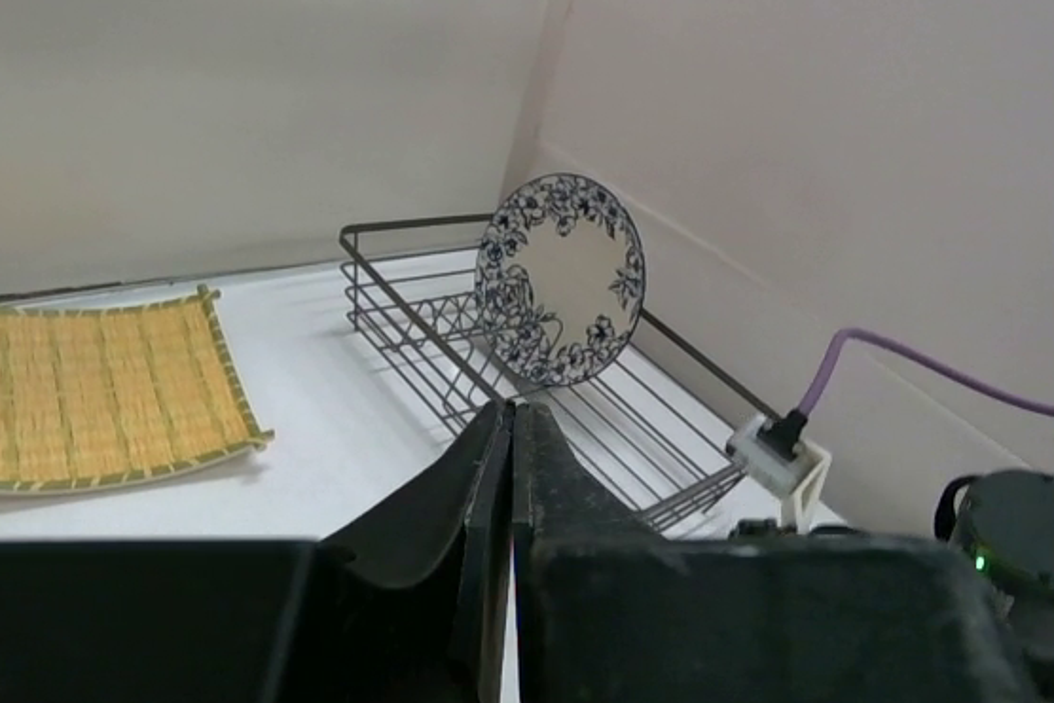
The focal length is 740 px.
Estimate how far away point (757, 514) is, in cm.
73.5
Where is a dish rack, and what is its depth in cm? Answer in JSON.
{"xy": [647, 440], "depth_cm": 77.9}
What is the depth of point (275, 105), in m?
0.739
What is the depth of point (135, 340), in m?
0.637
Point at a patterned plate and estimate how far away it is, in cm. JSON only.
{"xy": [560, 283], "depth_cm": 75.5}
